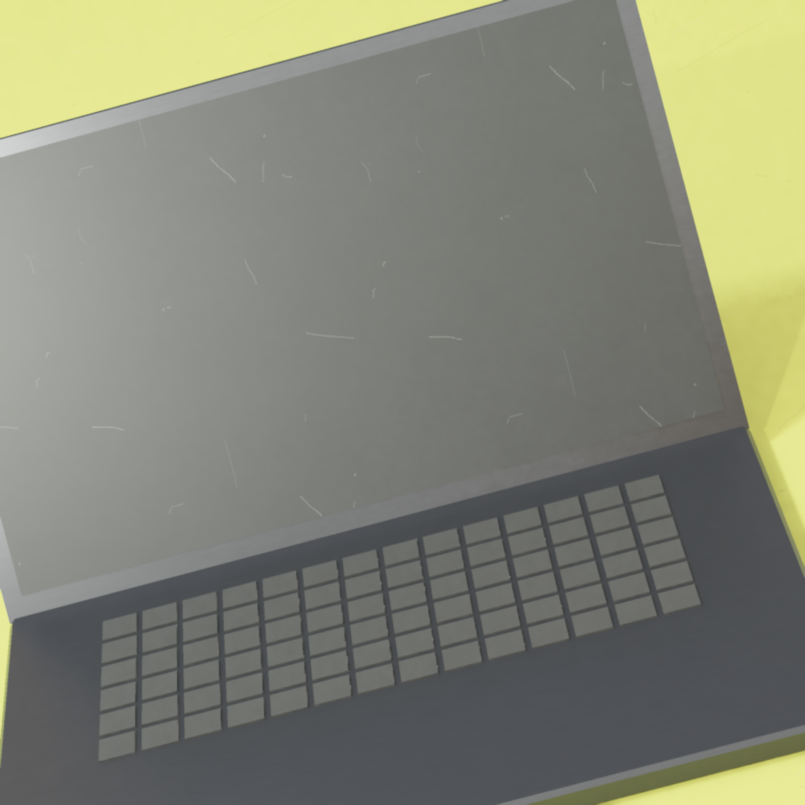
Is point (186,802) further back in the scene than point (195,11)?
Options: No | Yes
No
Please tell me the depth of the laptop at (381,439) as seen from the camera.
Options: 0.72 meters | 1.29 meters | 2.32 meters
1.29 meters
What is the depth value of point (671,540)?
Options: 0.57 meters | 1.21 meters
1.21 meters
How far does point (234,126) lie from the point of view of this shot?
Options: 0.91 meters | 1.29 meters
1.29 meters
